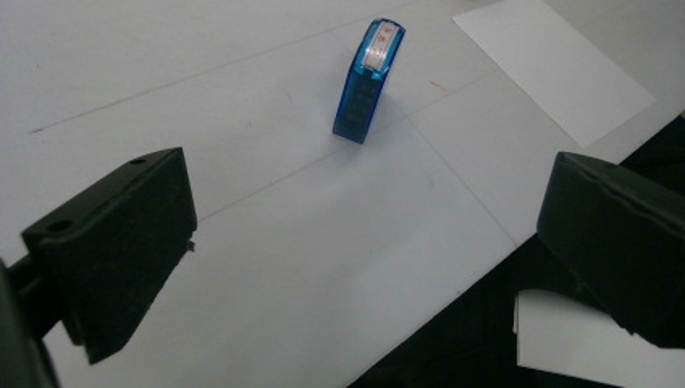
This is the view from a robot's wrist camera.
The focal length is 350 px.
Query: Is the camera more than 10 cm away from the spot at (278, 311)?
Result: yep
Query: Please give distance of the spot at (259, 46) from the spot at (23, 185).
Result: about 15.8 cm
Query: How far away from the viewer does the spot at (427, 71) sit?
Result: about 25.9 cm
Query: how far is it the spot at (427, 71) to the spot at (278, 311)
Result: about 19.6 cm
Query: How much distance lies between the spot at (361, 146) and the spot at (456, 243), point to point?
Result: about 8.1 cm
